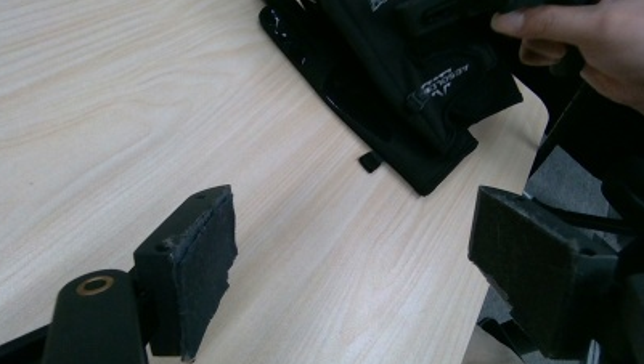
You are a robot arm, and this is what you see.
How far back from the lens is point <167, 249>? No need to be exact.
Close to 7 centimetres.

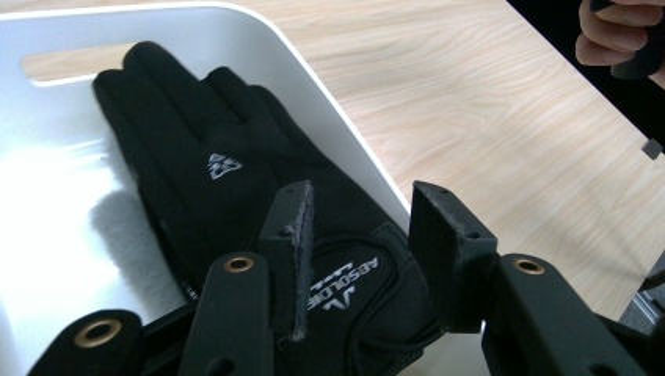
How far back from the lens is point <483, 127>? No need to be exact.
Close to 39 centimetres.

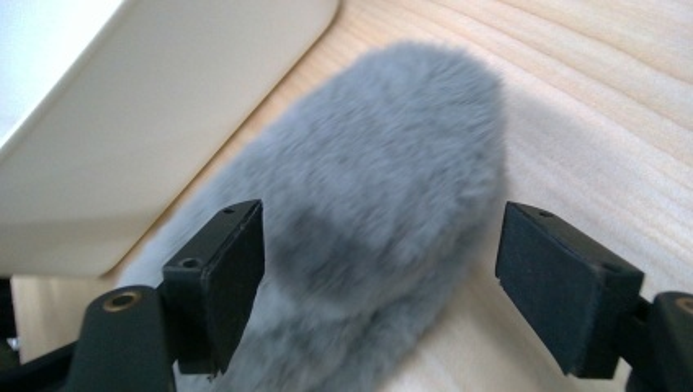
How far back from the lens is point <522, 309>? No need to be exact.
Close to 9 centimetres.

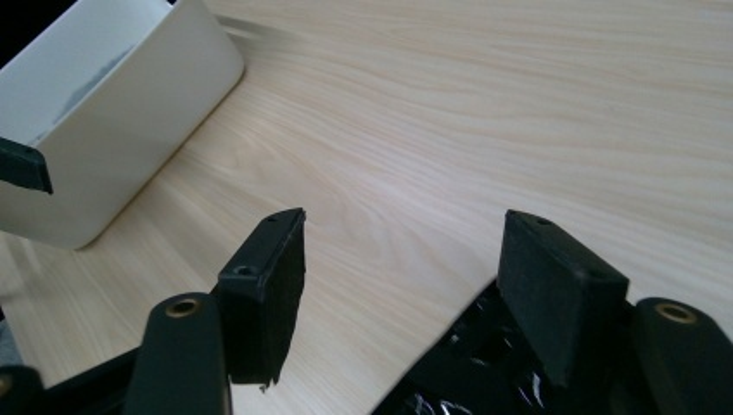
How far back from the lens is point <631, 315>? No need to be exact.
Close to 7 centimetres.

